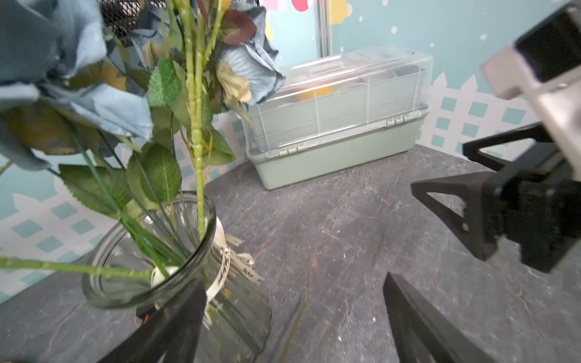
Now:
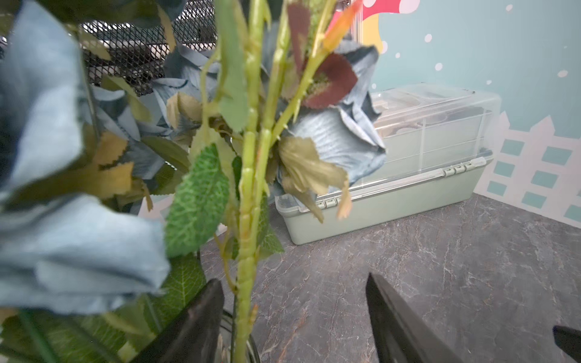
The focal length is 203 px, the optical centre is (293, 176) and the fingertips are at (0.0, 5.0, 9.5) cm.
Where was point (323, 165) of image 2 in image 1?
[238, 78]
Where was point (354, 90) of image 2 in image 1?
[256, 35]
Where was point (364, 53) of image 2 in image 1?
[259, 11]
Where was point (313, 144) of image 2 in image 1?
[229, 65]
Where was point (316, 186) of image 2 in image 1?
[235, 92]
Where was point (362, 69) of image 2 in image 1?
[259, 22]
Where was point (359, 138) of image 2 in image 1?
[262, 65]
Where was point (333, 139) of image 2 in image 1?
[247, 66]
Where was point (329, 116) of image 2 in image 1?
[243, 50]
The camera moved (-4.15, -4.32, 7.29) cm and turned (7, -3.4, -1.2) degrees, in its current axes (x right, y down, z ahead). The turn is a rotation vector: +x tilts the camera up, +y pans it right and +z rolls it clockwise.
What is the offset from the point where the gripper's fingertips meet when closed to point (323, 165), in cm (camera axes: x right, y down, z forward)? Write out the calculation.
Match in image 1: (238, 78)
Lens distortion: small
With the camera's turn undone = (238, 78) rotated by (-7, 3.4, 1.2) degrees = (255, 107)
Parallax in x = 255 - 323 = -68 px
Pixels from centre = 255 - 293 = -38 px
Depth = (focal length · move right - pixels from centre · move ahead) / parallax = (203 · (-4.15) - (-38) · 7.29) / (-68) = (-842.45 - (-277.02)) / (-68) = -565.43 / (-68) = 8.3 cm
Right of the camera = (x - centre x) · depth / focal length = (323 - 293) · 8.3 / 203 = 1.2 cm
Down from the camera = (y - centre y) · depth / focal length = (165 - 176) · 8.3 / 203 = -0.4 cm
Offset = (right, down, depth) - fingertips = (1.2, -0.4, 8.3) - (0.0, 5.0, 9.5) = (1.2, -5.4, -1.2) cm
Would the fingertips close on that exact spot? no
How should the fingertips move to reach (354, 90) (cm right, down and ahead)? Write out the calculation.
Match in image 1: (256, 35)
Lens distortion: small
With the camera's turn undone = (256, 35) rotated by (-7, 3.4, 1.2) degrees = (273, 69)
Parallax in x = 273 - 354 = -81 px
Pixels from centre = 273 - 293 = -20 px
Depth = (focal length · move right - pixels from centre · move ahead) / parallax = (203 · (-4.15) - (-20) · 7.29) / (-81) = (-842.45 - (-145.8)) / (-81) = -696.65 / (-81) = 8.6 cm
Right of the camera ≈ 2.6 cm
Down from the camera ≈ -3.4 cm
Offset = (right, down, depth) - fingertips = (2.6, -3.4, 8.6) - (0.0, 5.0, 9.5) = (2.6, -8.4, -0.9) cm
Would the fingertips close on that exact spot? no
